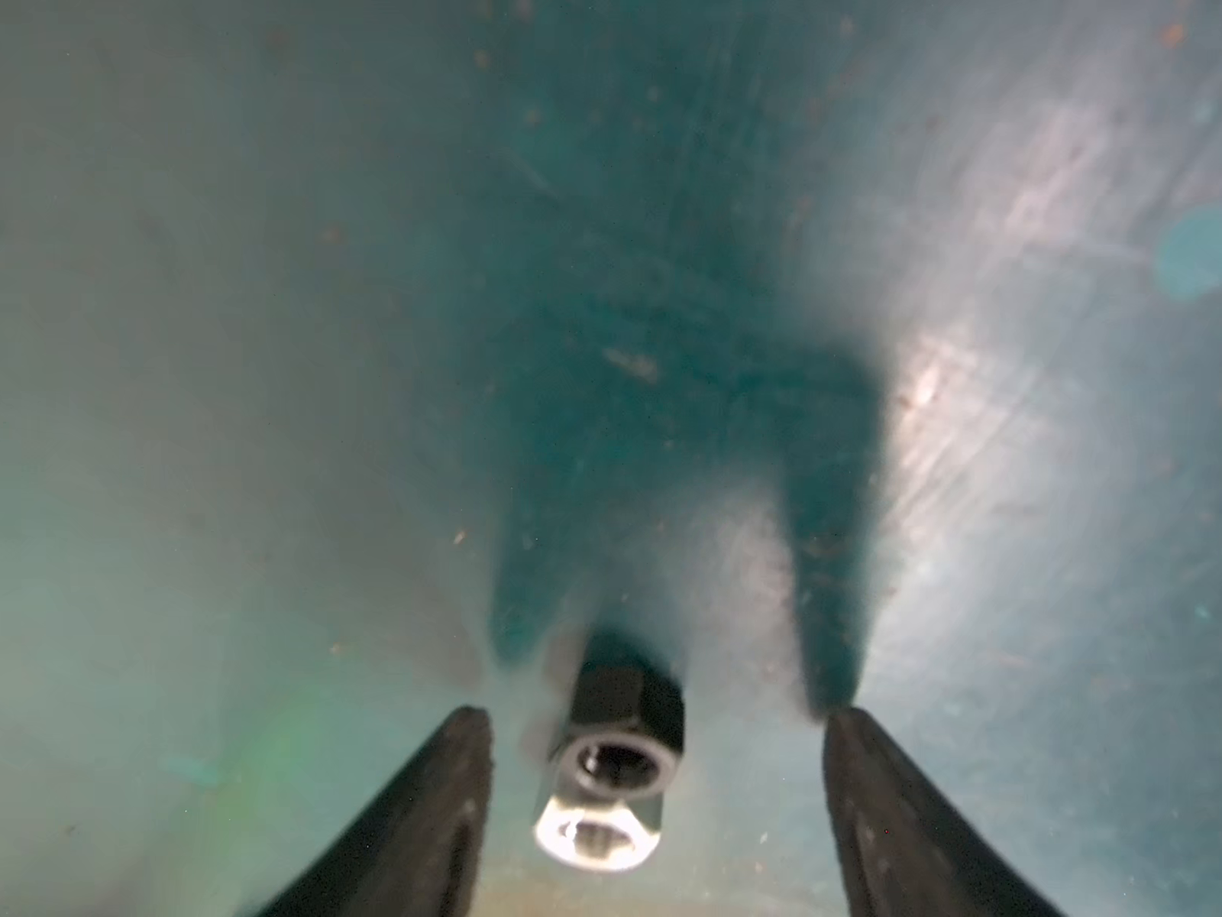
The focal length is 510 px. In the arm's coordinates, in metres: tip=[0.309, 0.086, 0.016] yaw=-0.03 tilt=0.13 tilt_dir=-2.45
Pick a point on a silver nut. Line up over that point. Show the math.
Silver nut: at (598, 834)
Where the gripper would land: (641, 744)
Offset right in the picture ≈ -0.008 m
Offset up in the picture ≈ -0.022 m
Picture right, in the arm's axes = (cos(yaw), sin(yaw)) = (cos(-0.03), sin(-0.03)) = (1.000, -0.030)
Picture up, in the arm's axes = (-sin(yaw), cos(yaw)) = (0.030, 1.000)
Move = offset right × picture right + offset up × picture up = -0.008 × (1.000, -0.030) + (-0.022) × (0.030, 1.000) = (-0.009, -0.022) m
Goal = tip + move = (0.309, 0.086) + (-0.009, -0.022) = (0.300, 0.064) m
Distance to move = √((-0.009)² + (-0.022)²) = 0.024 m
Lined up before moving (within 0.02 m)? 0.024 ≥ 0.02, so no
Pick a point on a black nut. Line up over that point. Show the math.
Black nut: at (624, 699)
Where the gripper would land: (641, 744)
Offset right in the picture ≈ -0.003 m
Offset up in the picture ≈ 0.012 m
Picture right, in the arm's axes = (cos(yaw), sin(yaw)) = (cos(-0.03), sin(-0.03)) = (1.000, -0.030)
Picture up, in the arm's axes = (-sin(yaw), cos(yaw)) = (0.030, 1.000)
Move = offset right × picture right + offset up × picture up = -0.003 × (1.000, -0.030) + 0.012 × (0.030, 1.000) = (-0.003, 0.012) m
Goal = tip + move = (0.309, 0.086) + (-0.003, 0.012) = (0.306, 0.098) m
Distance to move = √((-0.003)² + 0.012²) = 0.012 m
Lined up before moving (within 0.02 m)? 0.012 < 0.02, so yes
